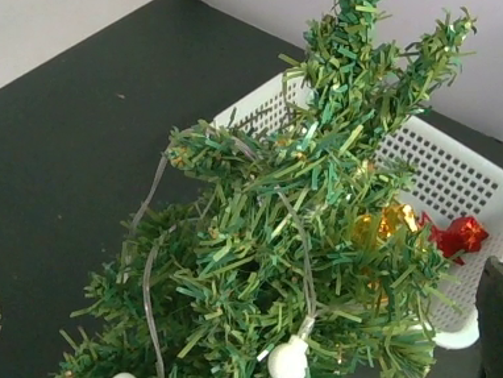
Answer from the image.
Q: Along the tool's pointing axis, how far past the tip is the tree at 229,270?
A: 3.4 in
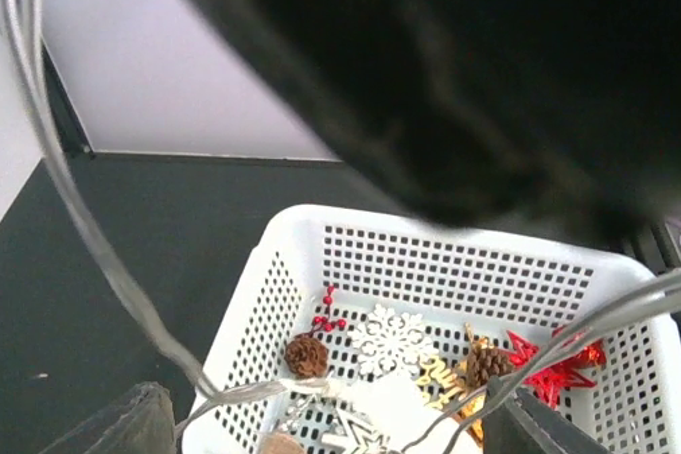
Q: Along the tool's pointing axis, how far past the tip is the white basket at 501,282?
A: 14.2 in
